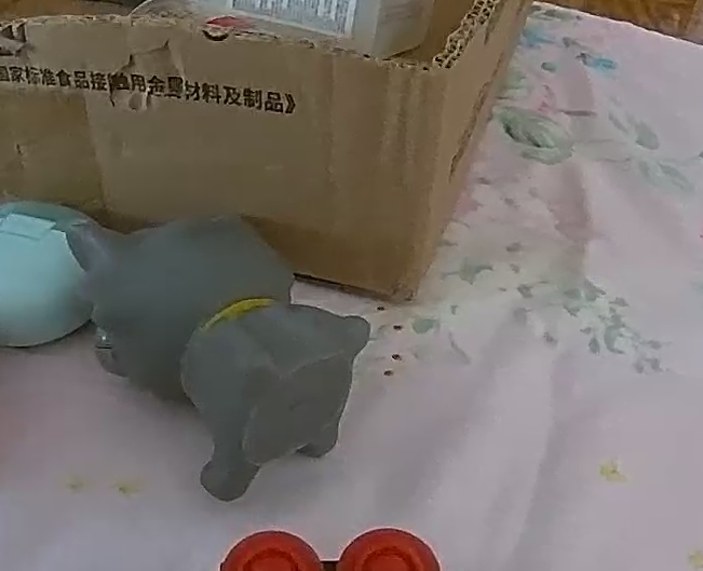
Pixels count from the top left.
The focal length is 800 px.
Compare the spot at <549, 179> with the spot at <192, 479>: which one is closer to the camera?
the spot at <192, 479>

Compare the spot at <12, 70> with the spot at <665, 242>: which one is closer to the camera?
the spot at <12, 70>

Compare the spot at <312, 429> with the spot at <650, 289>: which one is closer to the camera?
the spot at <312, 429>

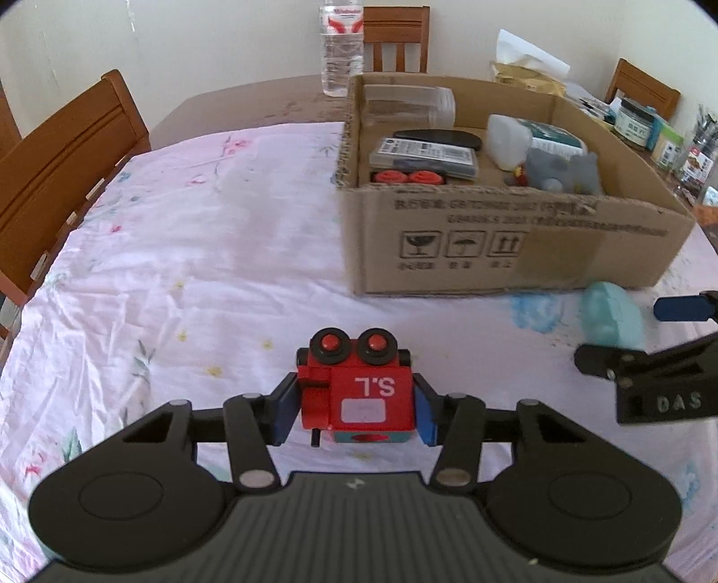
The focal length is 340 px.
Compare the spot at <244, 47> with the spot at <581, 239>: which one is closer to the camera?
the spot at <581, 239>

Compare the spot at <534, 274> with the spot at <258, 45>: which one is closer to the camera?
the spot at <534, 274>

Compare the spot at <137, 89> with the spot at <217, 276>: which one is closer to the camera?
the spot at <217, 276>

